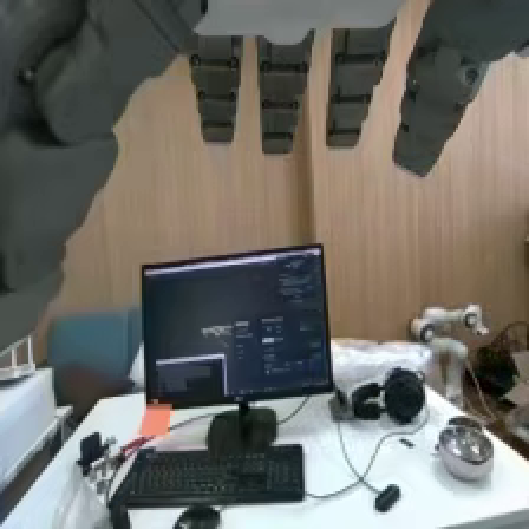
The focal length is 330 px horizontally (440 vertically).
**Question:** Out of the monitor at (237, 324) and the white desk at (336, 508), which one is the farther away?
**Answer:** It's the monitor.

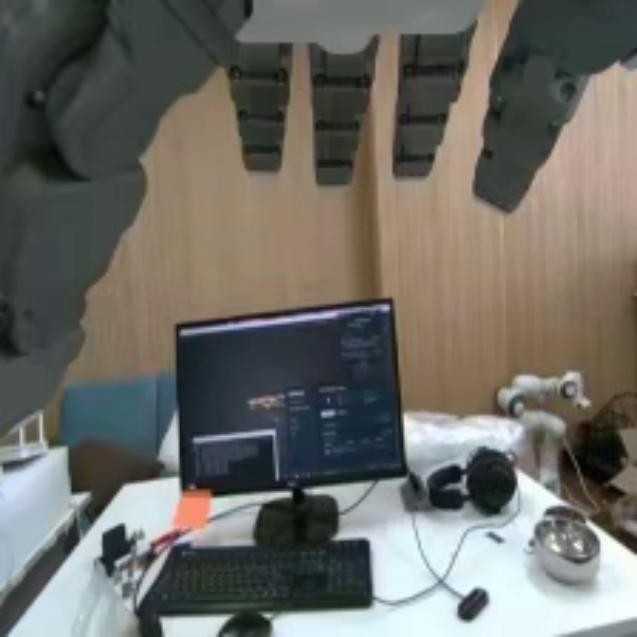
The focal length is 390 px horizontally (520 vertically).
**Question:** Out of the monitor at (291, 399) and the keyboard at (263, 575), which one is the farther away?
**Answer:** It's the monitor.

